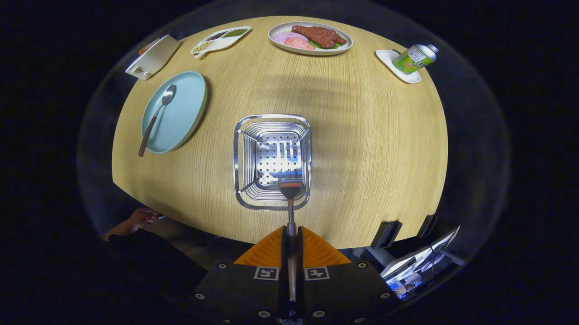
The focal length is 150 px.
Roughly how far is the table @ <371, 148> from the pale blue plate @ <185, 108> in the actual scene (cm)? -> approx. 37.5 cm
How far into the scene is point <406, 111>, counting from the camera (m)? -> approx. 0.229 m
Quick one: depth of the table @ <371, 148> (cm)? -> approx. 23.7 cm
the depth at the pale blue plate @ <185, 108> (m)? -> approx. 0.221 m
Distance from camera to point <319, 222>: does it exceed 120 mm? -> yes
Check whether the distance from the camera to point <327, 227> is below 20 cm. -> no
